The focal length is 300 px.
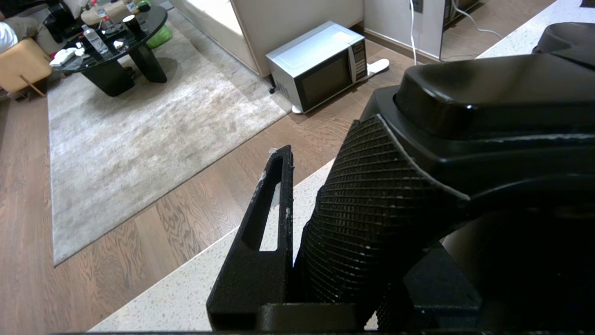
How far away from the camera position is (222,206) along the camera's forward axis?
1592mm

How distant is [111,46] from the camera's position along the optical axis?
216.4cm

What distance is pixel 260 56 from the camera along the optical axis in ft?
5.993

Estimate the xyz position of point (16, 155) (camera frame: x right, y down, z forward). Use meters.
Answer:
(-2.316, -0.127, 2.457)

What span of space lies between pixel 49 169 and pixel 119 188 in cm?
79.9

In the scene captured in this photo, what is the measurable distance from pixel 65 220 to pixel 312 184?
6.601ft

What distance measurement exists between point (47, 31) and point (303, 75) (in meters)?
3.572

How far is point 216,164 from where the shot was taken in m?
1.801

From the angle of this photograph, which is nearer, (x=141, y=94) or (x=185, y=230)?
(x=185, y=230)

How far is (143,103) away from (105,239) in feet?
4.177

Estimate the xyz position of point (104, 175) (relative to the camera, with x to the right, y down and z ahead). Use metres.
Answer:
(-1.303, 0.028, 2.014)

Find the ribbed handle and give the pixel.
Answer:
(372, 218)

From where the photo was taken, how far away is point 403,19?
70.28 inches

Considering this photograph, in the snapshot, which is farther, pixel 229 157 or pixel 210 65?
pixel 210 65

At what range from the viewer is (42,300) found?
58.76 inches

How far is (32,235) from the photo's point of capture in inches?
71.39

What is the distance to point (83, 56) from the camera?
219.2cm
